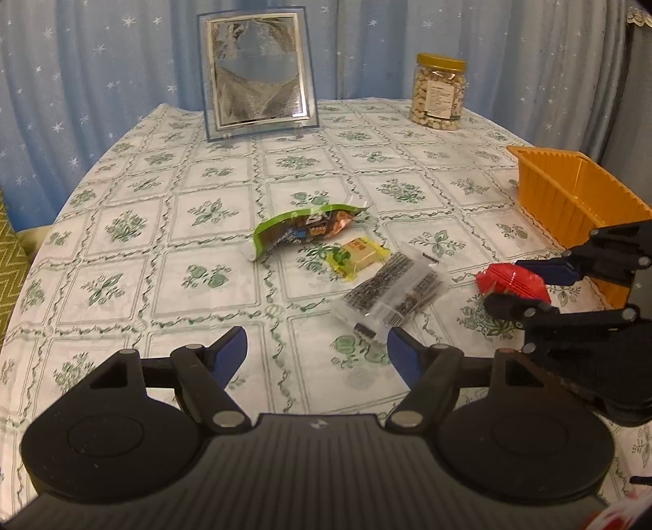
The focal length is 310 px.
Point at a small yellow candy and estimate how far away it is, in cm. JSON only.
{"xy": [357, 257], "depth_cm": 23.2}
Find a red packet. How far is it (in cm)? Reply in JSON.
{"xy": [509, 279], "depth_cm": 16.6}
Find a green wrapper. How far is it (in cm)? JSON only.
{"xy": [302, 230], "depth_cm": 24.3}
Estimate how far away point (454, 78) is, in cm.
43.8
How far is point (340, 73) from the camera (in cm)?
63.1
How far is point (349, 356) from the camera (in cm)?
18.1
